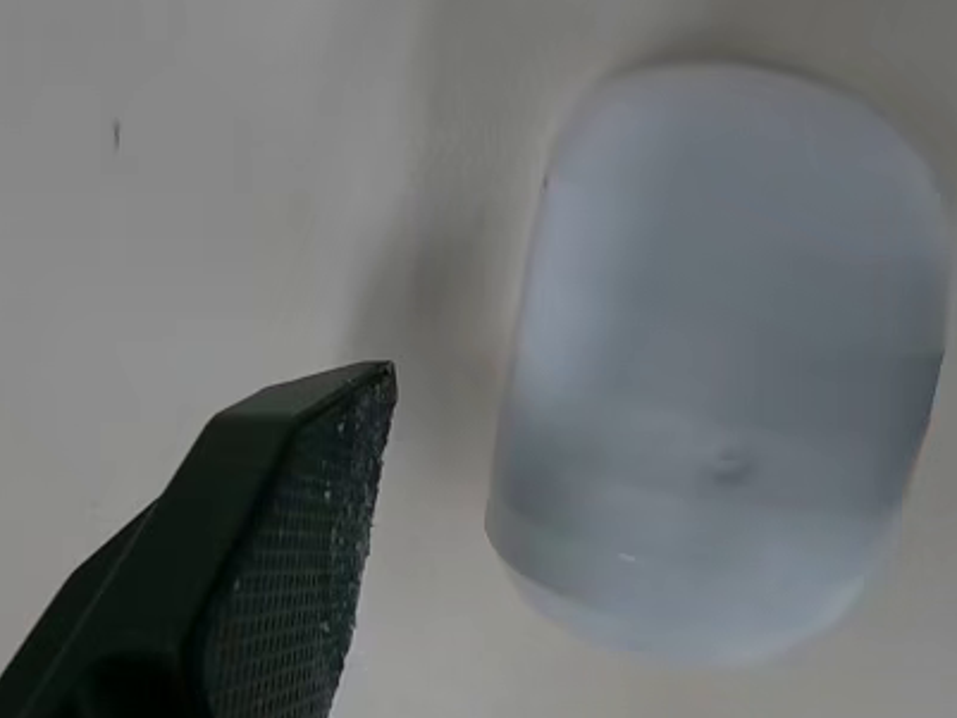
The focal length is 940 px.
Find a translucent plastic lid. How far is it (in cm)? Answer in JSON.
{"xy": [724, 361], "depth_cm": 8.6}
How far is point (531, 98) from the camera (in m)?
0.103
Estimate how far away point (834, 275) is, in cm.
8.7
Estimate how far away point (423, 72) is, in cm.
10.4
